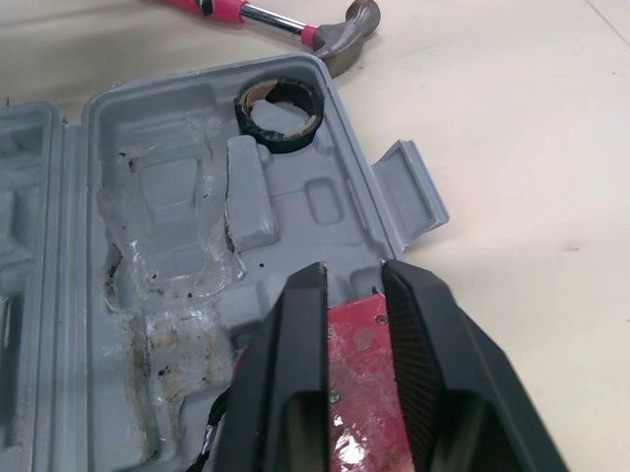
How wide is the black tape roll where the fingers would close on it? Report lengths in m. Answer: ~0.042m
Depth reading at the black tape roll? Report lengths in m. Answer: ~0.199m
What's the distance from my viewpoint to the hammer? Report lengths in m. Answer: ~0.216m
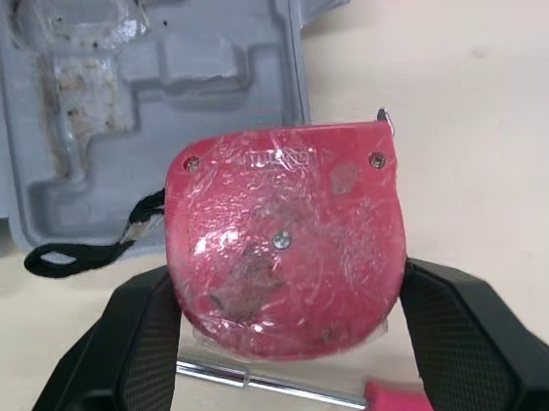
How wide is the tape measure where the fingers would close on it? Report lengths in m. Answer: ~0.056m
Depth reading at the tape measure? Report lengths in m. Answer: ~0.088m
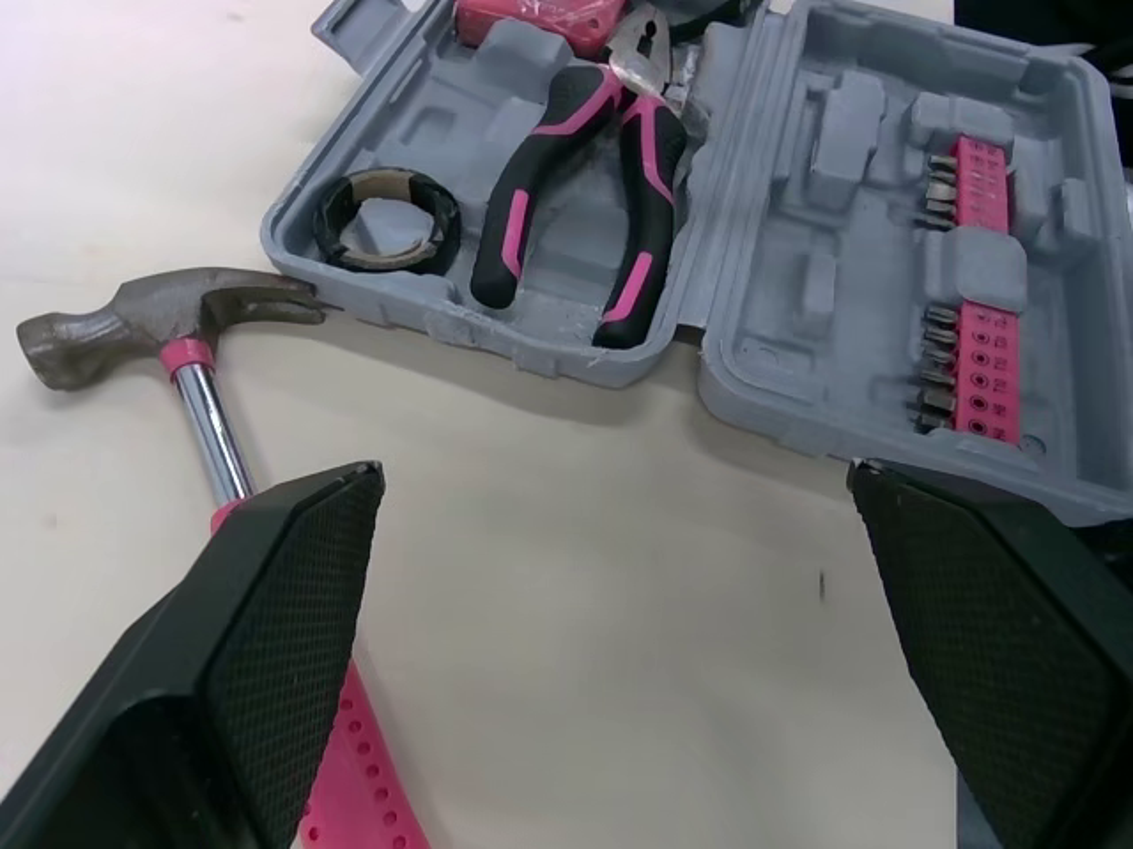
How wide is the dark tape roll where the fingers would close on it? Report lengths in m. Answer: ~0.042m
Depth reading at the black-and-pink pliers? Report lengths in m. Answer: ~0.210m
